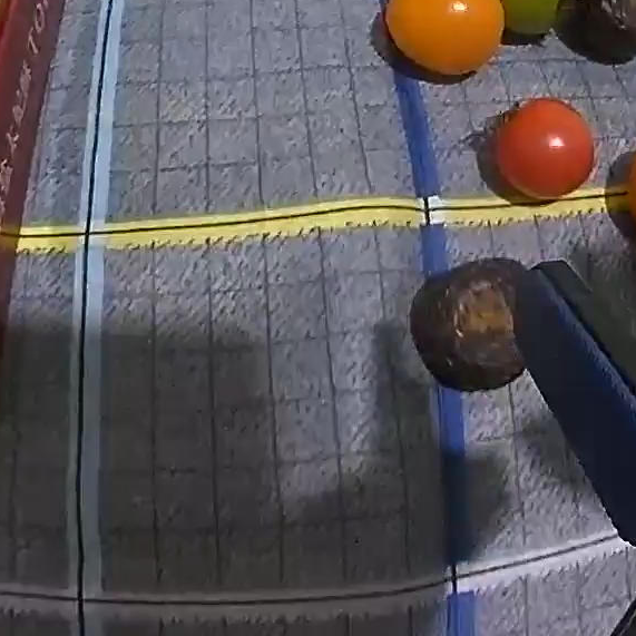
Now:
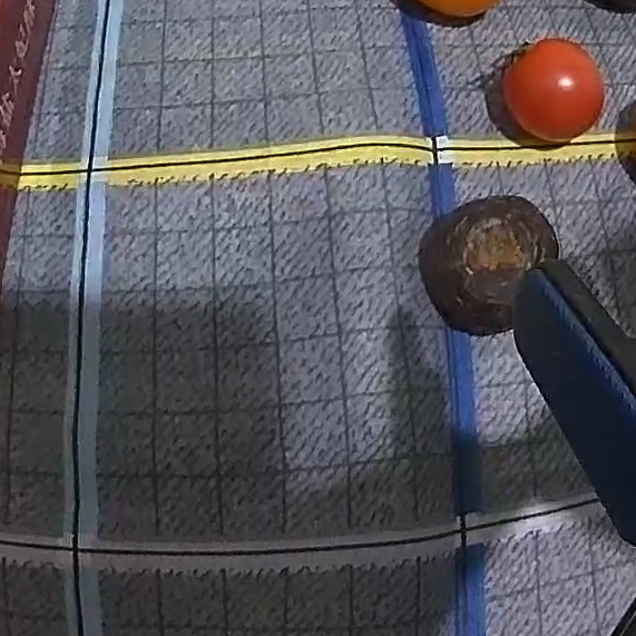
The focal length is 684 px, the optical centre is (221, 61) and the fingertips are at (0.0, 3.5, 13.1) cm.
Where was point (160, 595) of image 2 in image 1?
out of view
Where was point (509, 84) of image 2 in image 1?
[500, 143]
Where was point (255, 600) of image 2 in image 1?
out of view
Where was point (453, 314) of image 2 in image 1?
[444, 373]
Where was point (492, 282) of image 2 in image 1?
[482, 343]
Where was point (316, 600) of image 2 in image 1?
out of view
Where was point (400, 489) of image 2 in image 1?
[392, 542]
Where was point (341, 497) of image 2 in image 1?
[336, 549]
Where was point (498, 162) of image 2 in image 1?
[489, 220]
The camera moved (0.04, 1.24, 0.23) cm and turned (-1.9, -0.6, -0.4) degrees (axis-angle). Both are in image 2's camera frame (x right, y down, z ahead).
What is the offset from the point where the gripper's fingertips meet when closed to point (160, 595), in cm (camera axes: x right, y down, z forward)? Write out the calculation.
In image 1: out of view, so can't triangulate
Estimated depth ~ 12.7 cm
Right of the camera ~ -1.5 cm
Down from the camera ~ 12.8 cm
Offset = (right, down, depth) - fingertips = (-1.5, 12.8, 12.7) - (0.0, 3.5, 13.1) = (-1.5, 9.3, -0.4) cm
If I closed now, would that point be between the fingertips? no
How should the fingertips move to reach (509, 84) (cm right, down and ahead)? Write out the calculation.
In image 1: (500, 143)
Lens distortion: too large to triangulate
Estimated depth ~ 18.8 cm
Right of the camera ~ 8.4 cm
Down from the camera ~ 0.7 cm
Offset = (right, down, depth) - fingertips = (8.4, 0.7, 18.8) - (0.0, 3.5, 13.1) = (8.4, -2.8, 5.7) cm
If I closed now, would that point be between the fingertips? no
